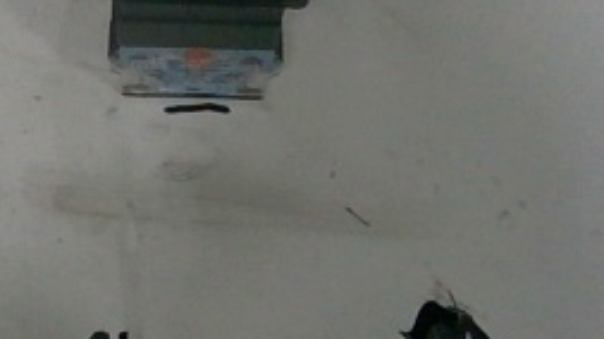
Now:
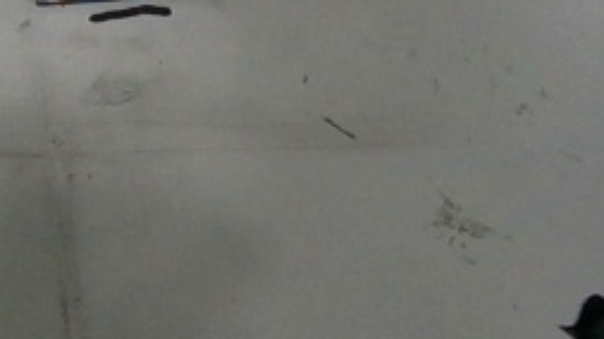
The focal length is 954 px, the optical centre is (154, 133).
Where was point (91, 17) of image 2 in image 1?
[166, 109]
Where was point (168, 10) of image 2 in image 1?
[227, 109]
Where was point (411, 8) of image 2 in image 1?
[422, 125]
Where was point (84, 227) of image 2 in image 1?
[148, 278]
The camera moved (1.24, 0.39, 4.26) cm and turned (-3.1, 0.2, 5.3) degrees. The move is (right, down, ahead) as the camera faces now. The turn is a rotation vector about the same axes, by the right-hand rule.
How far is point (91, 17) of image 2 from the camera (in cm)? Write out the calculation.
Match in image 1: (166, 109)
Lens distortion: small
With the camera's turn undone = (166, 109) rotated by (3.1, -0.2, -5.3) degrees = (158, 56)
Parallax in x = 158 - 91 = 67 px
Pixels from centre = 158 - 154 = 4 px
Depth = (focal length * move right - pixels from centre * move ahead) / parallax = (954 * 1.24 - 4 * 4.26) / 67 = (1182.96 - 17.04) / 67 = 1165.92 / 67 = 17.4 cm
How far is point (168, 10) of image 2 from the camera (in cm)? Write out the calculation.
Match in image 1: (227, 109)
Lens distortion: small
With the camera's turn undone = (227, 109) rotated by (3.1, -0.2, -5.3) degrees = (219, 51)
Parallax in x = 219 - 168 = 51 px
Pixels from centre = 219 - 154 = 65 px
Depth = (focal length * move right - pixels from centre * move ahead) / parallax = (954 * 1.24 - 65 * 4.26) / 51 = (1182.96 - 276.9) / 51 = 906.06 / 51 = 17.8 cm
